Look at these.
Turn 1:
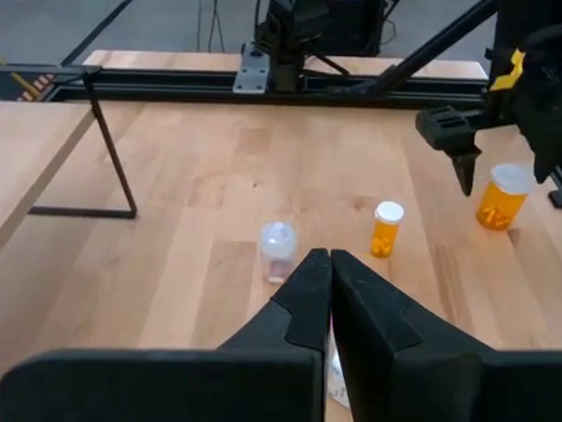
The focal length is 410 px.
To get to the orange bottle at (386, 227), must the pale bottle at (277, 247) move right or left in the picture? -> right
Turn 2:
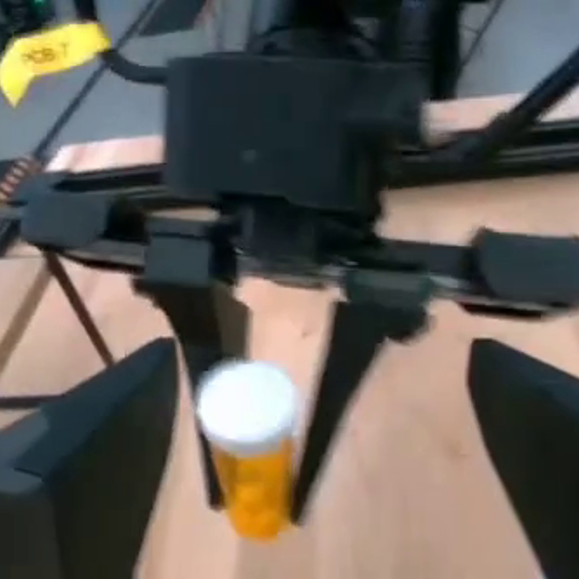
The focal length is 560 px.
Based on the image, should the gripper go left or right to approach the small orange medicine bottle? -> left
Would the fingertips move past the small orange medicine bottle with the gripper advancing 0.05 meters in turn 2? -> yes
